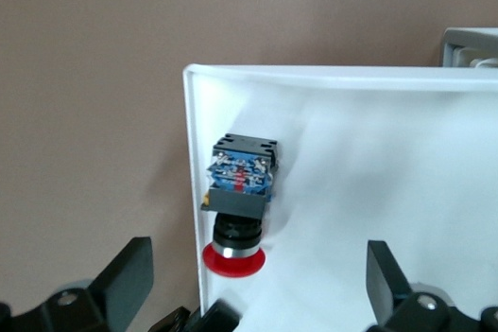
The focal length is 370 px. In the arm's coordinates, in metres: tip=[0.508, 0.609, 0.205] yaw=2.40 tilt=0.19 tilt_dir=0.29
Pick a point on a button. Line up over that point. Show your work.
Button: pixel (239, 190)
Spot straight below the gripper: (275, 195)
Gap right in the image: about -0.019 m
Gap up in the image: about 0.009 m
Image right, in the arm's axes = (cos(yaw), sin(yaw)) = (cos(2.40), sin(2.40)) = (-0.737, 0.675)
Image up, in the arm's axes = (-sin(yaw), cos(yaw)) = (-0.675, -0.737)
Move = gap right * image right + gap up * image up = -0.019 * (-0.737, 0.675) + 0.009 * (-0.675, -0.737) = (0.008, -0.019) m
New position = tip + move = (0.508, 0.609) + (0.008, -0.019) = (0.516, 0.590) m
Distance to move = sqrt(0.008^2 + (-0.019)^2) = 0.021 m
Already lined up (within 0.02 m)? 0.021 >= 0.02, so no
